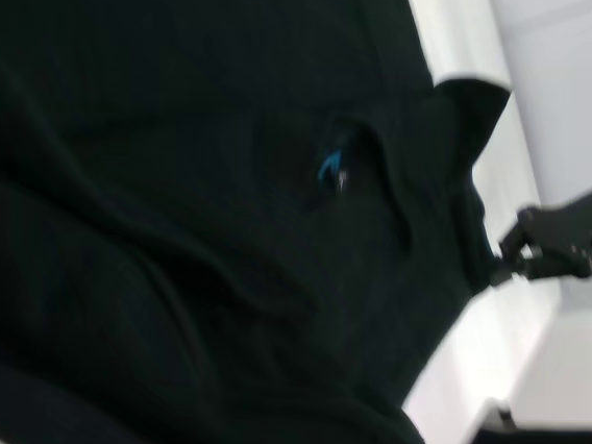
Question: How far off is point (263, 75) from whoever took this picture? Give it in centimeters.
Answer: 32.5 cm

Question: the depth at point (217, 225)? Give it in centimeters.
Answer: 26.5 cm

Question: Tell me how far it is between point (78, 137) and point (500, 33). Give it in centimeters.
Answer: 75.1 cm

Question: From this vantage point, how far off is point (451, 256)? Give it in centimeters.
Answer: 50.8 cm

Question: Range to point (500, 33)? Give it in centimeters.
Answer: 84.7 cm

